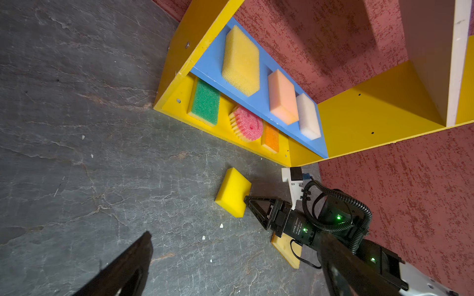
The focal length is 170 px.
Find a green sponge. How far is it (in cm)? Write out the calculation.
Location: (203, 109)
Edge pixels: (190, 98), (219, 104)
Size in the image = √((219 - 190)² + (104 - 98)²) = 30 px
Actual size ≈ 7.2 cm
Depth = focal length · actual size / size in the image = 170 · 7.2 / 30 = 40.8 cm
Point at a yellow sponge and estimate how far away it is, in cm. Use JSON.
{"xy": [241, 66], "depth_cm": 28.6}
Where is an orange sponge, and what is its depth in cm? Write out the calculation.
Location: (284, 108)
Edge pixels: (278, 70), (285, 123)
Size in the image = √((285 - 278)² + (123 - 70)²) = 53 px
Actual size ≈ 11.7 cm
Depth = focal length · actual size / size in the image = 170 · 11.7 / 53 = 37.5 cm
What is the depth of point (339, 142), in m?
0.531
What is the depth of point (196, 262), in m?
0.309
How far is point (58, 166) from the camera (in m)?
0.224
